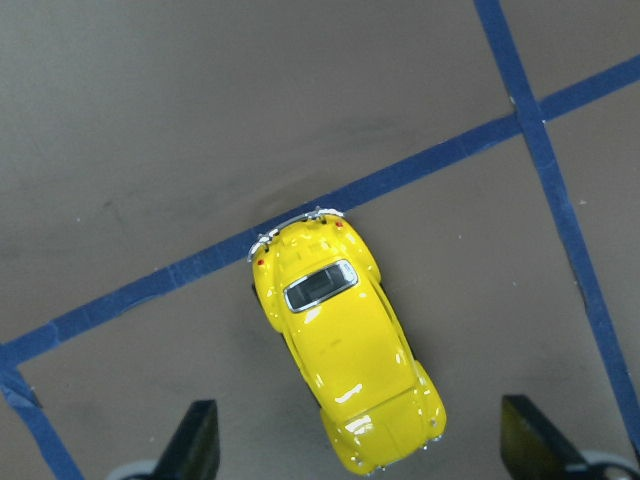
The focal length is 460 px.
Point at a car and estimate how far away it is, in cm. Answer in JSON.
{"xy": [318, 290], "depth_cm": 16.3}
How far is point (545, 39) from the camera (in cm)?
18.9
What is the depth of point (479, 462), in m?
0.212
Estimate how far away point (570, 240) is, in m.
0.201
